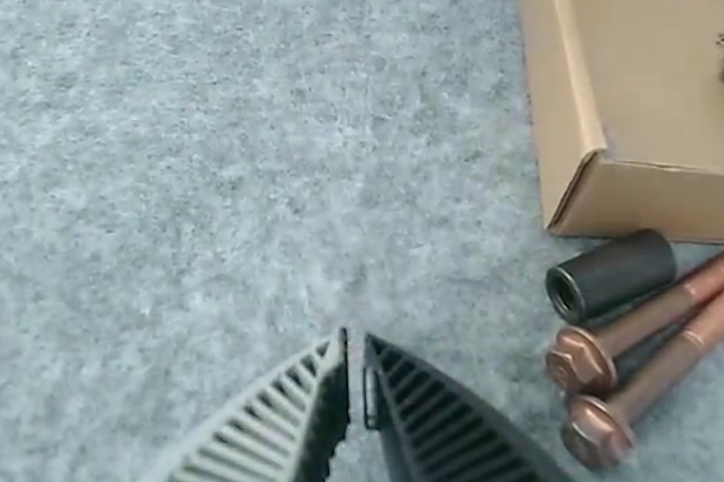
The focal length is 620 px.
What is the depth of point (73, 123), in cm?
21.2
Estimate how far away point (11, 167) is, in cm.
20.1
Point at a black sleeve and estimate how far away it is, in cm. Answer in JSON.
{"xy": [611, 272], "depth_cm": 17.8}
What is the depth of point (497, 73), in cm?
23.9
